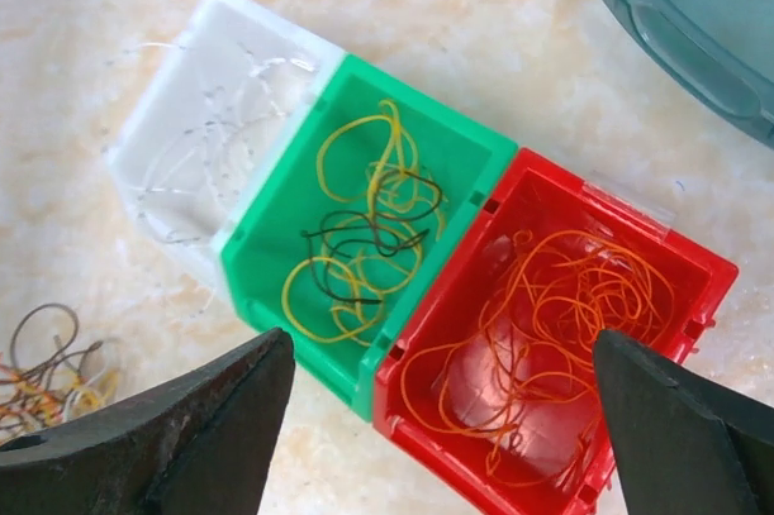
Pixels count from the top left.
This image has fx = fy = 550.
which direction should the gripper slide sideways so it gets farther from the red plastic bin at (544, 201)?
left
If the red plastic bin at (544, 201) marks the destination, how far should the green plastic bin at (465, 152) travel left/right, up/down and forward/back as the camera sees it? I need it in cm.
right: 4; down: 3; back: 1
